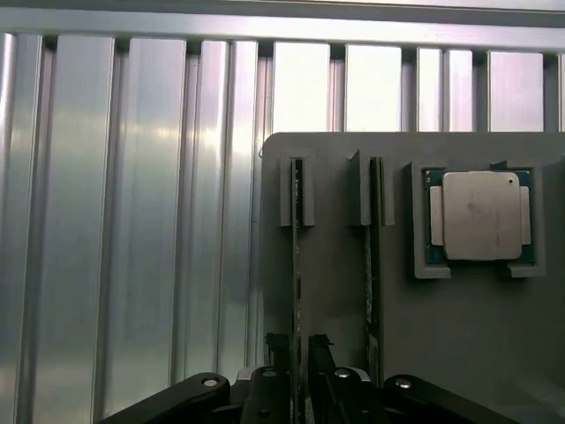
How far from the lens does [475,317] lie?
0.177 meters

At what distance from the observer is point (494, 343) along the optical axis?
0.579 feet

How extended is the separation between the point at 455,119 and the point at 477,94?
0.069 ft

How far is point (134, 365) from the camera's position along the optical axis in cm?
18.0

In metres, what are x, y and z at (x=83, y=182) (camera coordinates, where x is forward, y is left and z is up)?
(0.185, 0.106, 0.018)

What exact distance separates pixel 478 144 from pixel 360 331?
0.383 ft

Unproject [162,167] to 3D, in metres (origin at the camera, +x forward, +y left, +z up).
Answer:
(0.186, 0.064, 0.026)

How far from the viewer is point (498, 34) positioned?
193mm

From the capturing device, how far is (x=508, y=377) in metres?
0.176

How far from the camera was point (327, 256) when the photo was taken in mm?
178

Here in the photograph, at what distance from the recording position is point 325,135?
7.23 inches

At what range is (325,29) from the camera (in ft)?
0.630

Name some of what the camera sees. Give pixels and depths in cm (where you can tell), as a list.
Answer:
- grey holder [340, 291]: 17.7 cm
- ram [298, 255]
- square silver processor chip [481, 216]: 16.6 cm
- slatted metal table [133, 222]: 18.4 cm

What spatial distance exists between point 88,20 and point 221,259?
15.1 centimetres

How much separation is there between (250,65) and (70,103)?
10.0cm
